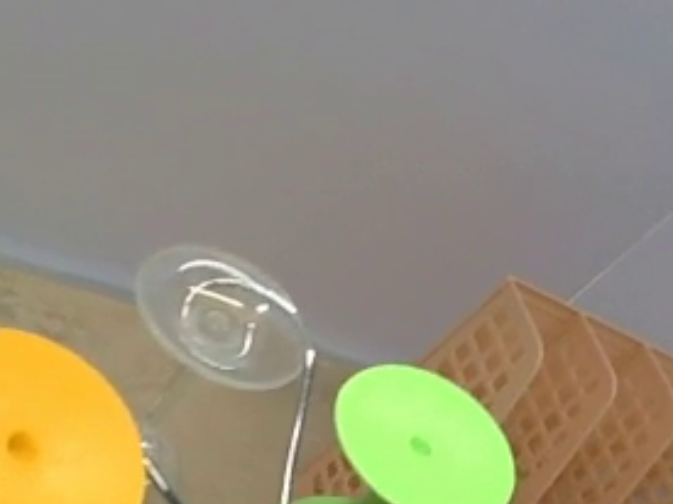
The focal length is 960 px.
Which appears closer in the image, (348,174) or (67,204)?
(67,204)

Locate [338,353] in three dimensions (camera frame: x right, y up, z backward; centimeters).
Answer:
(0.1, -11.3, -106.0)

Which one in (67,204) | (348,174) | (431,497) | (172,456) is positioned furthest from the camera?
(348,174)

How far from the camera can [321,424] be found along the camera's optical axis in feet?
3.086

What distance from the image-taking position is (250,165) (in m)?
0.858

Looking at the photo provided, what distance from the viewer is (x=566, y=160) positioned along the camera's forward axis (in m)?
0.971

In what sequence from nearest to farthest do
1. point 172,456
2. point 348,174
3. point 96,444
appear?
1. point 96,444
2. point 172,456
3. point 348,174

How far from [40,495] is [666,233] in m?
0.936

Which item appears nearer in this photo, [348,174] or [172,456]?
[172,456]

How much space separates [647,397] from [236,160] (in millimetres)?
394

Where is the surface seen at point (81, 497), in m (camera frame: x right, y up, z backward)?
(-0.070, -0.067, -0.250)

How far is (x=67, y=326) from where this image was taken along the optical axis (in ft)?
2.640

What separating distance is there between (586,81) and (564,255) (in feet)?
0.750

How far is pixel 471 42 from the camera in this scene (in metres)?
0.840

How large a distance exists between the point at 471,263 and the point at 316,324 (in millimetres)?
173

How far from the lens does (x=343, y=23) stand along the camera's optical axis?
79.0 cm

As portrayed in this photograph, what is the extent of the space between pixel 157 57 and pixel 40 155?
130 mm

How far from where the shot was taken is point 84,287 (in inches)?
33.81

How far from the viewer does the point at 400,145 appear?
2.936 feet

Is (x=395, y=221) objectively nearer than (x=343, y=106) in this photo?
No

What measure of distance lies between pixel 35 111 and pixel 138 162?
102 mm

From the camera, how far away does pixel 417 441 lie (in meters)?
0.367

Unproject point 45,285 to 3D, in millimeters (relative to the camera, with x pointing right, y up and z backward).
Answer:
(-259, -28, -826)
